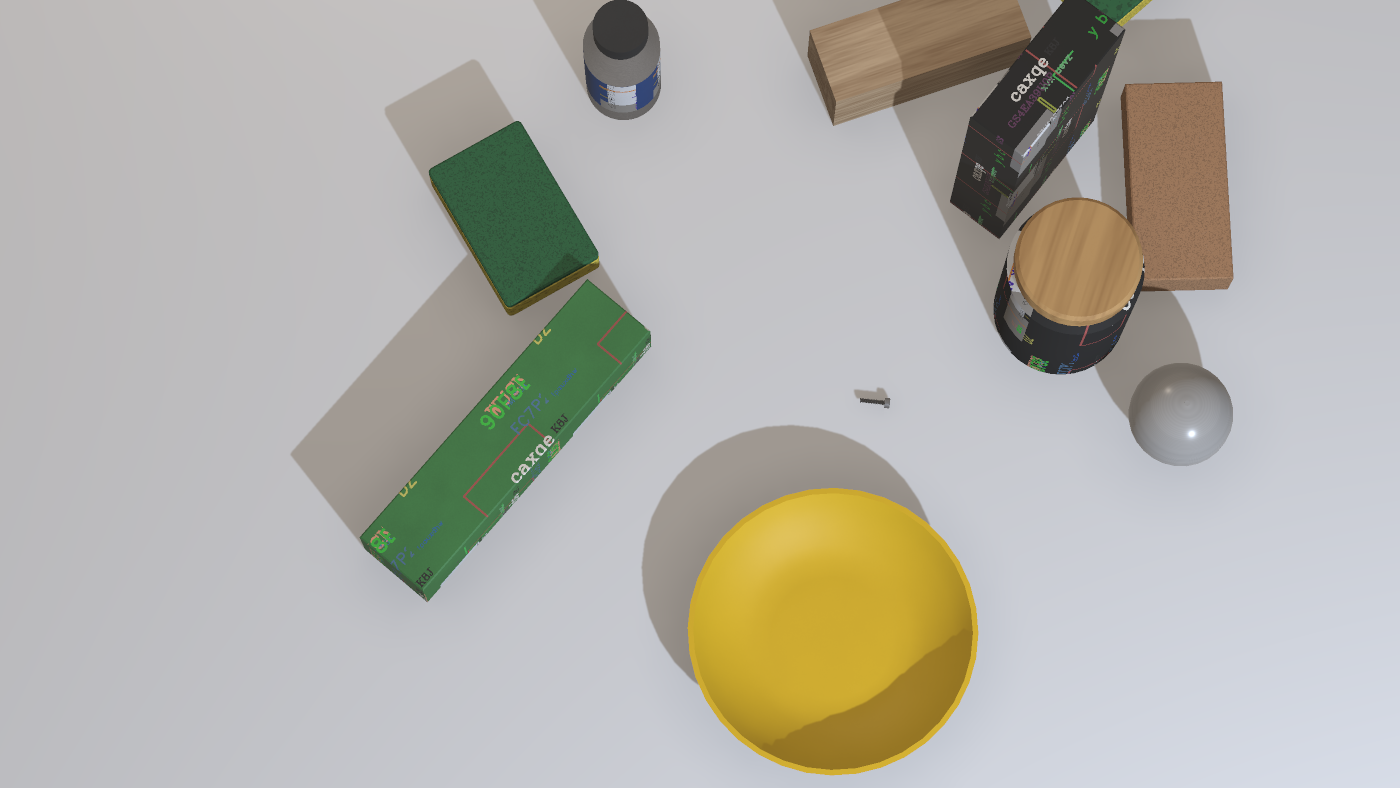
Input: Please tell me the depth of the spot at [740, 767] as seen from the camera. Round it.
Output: The depth is 210 cm.
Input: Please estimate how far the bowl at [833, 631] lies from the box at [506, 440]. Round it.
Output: They're about 21 cm apart.
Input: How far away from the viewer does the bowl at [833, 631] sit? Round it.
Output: That's 212 cm.
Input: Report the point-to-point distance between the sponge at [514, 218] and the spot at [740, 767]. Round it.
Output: Best guess: 33 cm.
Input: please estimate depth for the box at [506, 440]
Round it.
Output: About 210 cm.
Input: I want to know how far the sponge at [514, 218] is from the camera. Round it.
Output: Its depth is about 214 cm.
